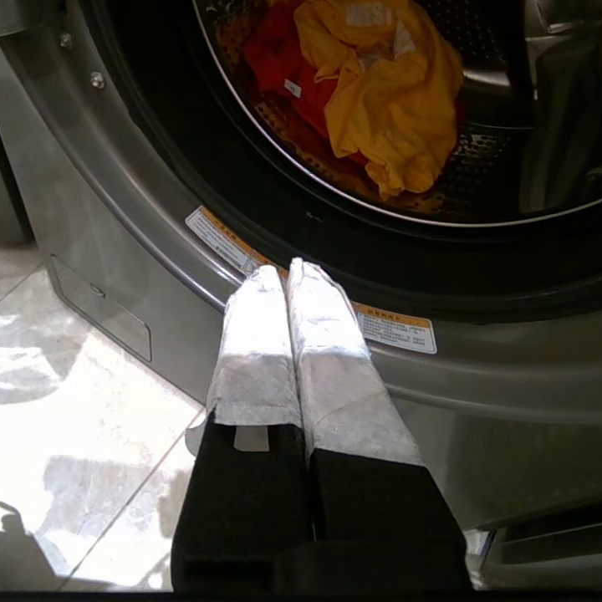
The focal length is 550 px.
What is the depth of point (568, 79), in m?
0.625
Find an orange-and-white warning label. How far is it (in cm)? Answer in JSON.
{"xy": [391, 329], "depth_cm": 44.8}
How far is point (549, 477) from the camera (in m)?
0.473
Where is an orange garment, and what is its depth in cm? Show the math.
Location: (373, 44)
Edges: (325, 108), (461, 65)
Size in pixels = sqrt((461 - 325)**2 + (108 - 65)**2) = 143 px
Actual size ~ 16.4 cm
Distance = focal length * actual size / size in pixels = 550 * 16.4 / 143 = 63.1 cm
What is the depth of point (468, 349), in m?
0.423
